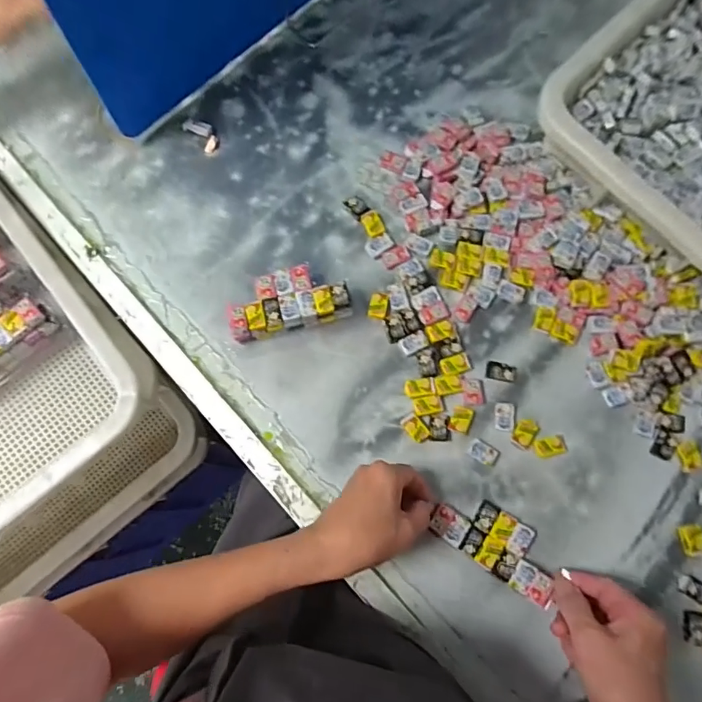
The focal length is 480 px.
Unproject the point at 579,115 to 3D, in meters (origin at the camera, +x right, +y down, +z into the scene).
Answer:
(0.233, -0.240, 0.523)

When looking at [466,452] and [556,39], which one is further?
[556,39]

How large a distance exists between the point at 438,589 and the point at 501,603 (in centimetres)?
5.6

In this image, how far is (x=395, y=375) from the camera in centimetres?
47.3

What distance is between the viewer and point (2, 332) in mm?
447

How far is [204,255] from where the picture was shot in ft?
1.666

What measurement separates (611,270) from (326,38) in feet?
1.366

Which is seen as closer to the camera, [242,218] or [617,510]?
[617,510]

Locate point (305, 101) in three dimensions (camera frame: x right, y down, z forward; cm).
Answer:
(-5.3, -28.1, 56.2)

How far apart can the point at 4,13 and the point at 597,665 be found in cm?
75.0

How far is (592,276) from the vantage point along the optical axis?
0.498m

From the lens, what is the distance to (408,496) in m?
0.407

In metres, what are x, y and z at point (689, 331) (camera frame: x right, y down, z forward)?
(0.320, -0.016, 0.473)

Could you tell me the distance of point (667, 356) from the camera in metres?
0.480

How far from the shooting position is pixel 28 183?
1.727 feet

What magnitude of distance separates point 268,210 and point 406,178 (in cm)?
15.3

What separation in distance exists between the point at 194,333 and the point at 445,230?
281 millimetres

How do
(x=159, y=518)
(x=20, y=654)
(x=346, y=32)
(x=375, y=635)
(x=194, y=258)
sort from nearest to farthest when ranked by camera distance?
(x=20, y=654) → (x=375, y=635) → (x=194, y=258) → (x=346, y=32) → (x=159, y=518)

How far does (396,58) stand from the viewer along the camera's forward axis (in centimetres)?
58.5

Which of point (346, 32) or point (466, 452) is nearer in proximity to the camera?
point (466, 452)

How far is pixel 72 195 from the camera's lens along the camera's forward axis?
20.72 inches

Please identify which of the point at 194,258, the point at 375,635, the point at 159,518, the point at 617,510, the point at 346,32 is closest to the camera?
the point at 375,635

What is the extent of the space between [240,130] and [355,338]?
27.5cm
